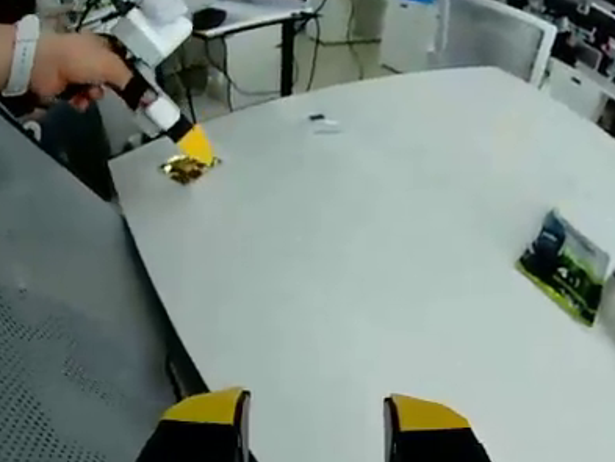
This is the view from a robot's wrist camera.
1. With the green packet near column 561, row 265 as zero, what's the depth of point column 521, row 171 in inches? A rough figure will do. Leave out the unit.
5
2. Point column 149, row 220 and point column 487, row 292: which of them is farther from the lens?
point column 149, row 220
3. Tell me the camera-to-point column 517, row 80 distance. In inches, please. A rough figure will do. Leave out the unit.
33
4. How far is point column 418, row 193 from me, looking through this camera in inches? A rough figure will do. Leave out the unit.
15
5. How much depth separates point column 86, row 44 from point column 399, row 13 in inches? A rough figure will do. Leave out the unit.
83
